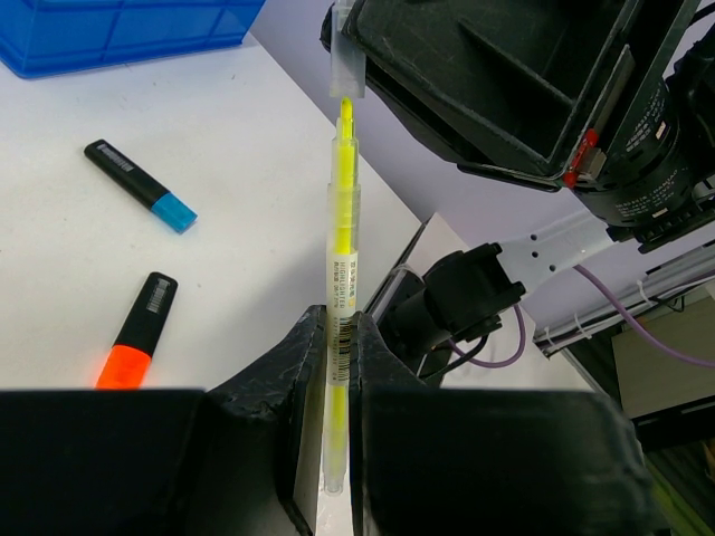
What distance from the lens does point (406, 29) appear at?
114 mm

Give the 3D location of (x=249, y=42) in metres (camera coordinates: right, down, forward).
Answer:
(-0.163, -0.346, 0.658)

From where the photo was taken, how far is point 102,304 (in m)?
0.322

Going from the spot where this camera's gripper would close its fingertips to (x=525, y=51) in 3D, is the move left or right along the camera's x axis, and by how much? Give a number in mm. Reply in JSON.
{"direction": "right", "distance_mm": 59}

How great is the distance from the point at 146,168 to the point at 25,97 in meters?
0.106

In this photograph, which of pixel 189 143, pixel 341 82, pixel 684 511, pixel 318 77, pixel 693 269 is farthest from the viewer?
pixel 684 511

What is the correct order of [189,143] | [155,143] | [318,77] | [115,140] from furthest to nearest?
1. [318,77]
2. [189,143]
3. [155,143]
4. [115,140]

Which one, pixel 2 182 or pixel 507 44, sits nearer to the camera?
pixel 507 44

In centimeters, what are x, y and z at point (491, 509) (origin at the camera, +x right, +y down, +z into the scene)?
(0.9, 1.6, 2.9)

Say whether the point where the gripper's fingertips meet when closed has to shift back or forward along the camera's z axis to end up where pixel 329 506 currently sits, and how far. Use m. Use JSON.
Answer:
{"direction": "back", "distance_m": 0.041}

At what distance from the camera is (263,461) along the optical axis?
0.052m

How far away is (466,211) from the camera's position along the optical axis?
731mm

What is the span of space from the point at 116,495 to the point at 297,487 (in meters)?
0.040

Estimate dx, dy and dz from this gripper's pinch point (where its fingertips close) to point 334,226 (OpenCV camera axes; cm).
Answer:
(-0.1, -3.0, -1.8)

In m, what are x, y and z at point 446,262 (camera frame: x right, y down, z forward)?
(0.090, -0.009, 0.448)

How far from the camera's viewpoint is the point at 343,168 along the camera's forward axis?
0.125m

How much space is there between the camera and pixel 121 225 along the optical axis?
365 millimetres

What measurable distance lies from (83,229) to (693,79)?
39.7cm

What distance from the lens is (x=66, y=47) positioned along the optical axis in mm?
385

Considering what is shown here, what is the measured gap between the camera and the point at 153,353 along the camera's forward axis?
1.043 ft

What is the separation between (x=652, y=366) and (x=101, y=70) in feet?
11.845

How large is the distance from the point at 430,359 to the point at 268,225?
0.250 m

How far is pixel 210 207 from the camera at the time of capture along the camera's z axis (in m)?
0.439

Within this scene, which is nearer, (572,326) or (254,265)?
(254,265)

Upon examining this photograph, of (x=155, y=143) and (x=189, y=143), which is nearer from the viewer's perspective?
(x=155, y=143)

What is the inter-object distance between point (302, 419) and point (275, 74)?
2.241 ft

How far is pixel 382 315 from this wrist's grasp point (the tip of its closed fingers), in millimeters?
368
